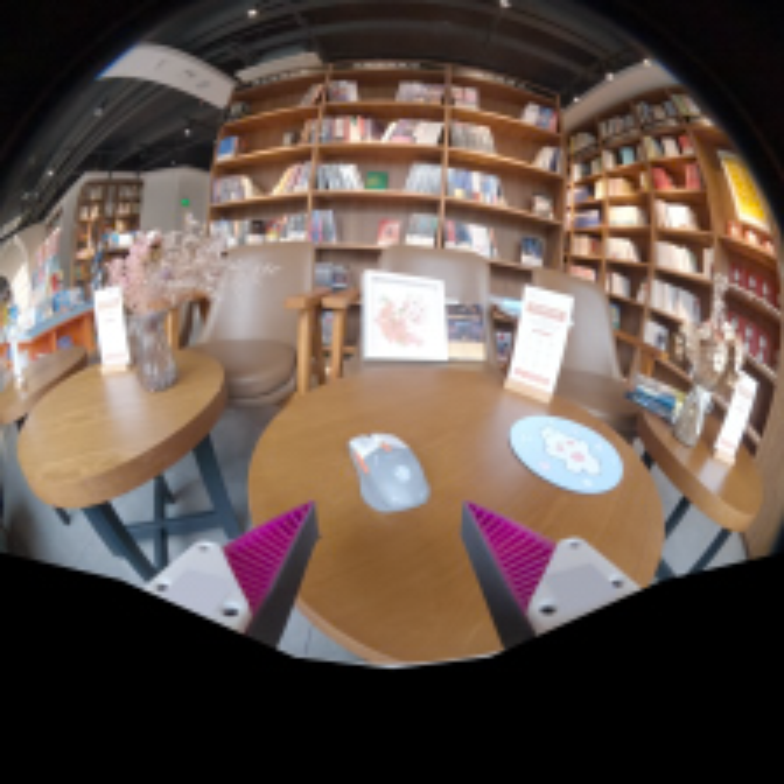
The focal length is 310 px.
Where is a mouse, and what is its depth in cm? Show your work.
Position in the image: (390, 474)
Opposite edges: (361, 479), (419, 464)
Span in pixels = √((419 - 361)² + (479 - 464)²) = 60 px
Physical span ≈ 6.2 cm
Distance from the camera = focal length · physical span / span in pixels = 310 · 6.2 / 60 = 32.0 cm
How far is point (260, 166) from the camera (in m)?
1.711
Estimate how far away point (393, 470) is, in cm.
30.1
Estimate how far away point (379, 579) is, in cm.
22.0
